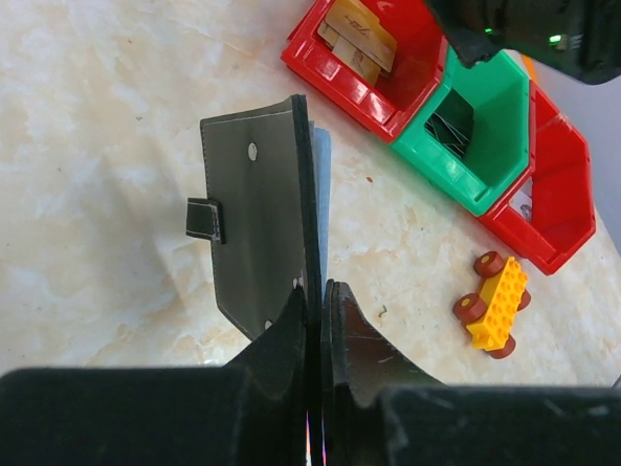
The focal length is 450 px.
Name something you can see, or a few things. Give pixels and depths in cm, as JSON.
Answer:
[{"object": "card holder", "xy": [254, 219], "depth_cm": 15.9}]

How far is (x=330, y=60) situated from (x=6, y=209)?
25.0 cm

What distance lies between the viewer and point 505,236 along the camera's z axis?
0.458 m

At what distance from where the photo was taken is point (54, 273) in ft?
0.799

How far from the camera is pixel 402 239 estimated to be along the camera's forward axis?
1.341 feet

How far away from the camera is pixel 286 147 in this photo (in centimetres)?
12.1

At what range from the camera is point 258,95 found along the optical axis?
0.369 metres

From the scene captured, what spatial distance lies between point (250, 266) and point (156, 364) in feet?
0.406

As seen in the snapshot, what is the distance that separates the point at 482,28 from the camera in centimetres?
25.7

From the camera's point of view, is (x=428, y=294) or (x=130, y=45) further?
(x=428, y=294)

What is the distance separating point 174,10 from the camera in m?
0.351

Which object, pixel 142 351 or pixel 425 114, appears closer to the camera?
pixel 142 351

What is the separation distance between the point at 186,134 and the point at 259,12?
159 mm

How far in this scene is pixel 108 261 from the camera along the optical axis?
0.858ft

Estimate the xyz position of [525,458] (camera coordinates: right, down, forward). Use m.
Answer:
(0.015, 0.015, 0.030)

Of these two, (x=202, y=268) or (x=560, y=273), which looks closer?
(x=202, y=268)

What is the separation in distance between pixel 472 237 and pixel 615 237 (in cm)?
42.3

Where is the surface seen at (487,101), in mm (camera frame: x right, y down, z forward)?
(208, -155, 524)
